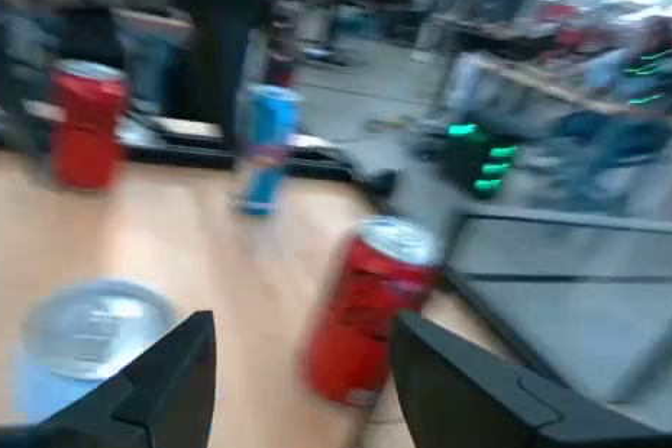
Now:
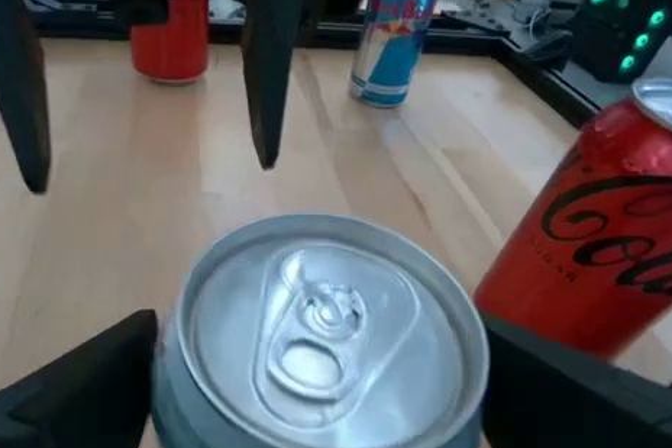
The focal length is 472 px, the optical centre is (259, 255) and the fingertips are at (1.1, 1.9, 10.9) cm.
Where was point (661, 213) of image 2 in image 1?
[372, 293]
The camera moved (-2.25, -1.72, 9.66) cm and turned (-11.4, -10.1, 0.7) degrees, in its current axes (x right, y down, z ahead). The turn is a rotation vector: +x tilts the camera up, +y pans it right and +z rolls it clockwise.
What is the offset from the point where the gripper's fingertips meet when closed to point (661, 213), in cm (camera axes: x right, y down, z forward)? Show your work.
In image 1: (372, 293)
Lens distortion: small
With the camera's turn undone = (372, 293) rotated by (11.4, 10.1, -0.7) degrees = (466, 196)
Parallax in x = 466 − 661 = -195 px
Pixels from centre = 466 − 259 = 207 px
Depth = (focal length × move right − pixels from centre × move ahead) ÷ parallax = (472 × (-2.25) − 207 × 9.66) ÷ (-195) = (-1062 − 1999.62) ÷ (-195) = -3061.62 ÷ (-195) = 15.7 cm
Right of the camera ≈ 13.6 cm
Down from the camera ≈ -1.4 cm
From the fingertips = (right, down, depth) − fingertips = (13.6, -1.4, 15.7) − (1.1, 1.9, 10.9) = (12.5, -3.3, 4.8) cm
Between the fingers? no
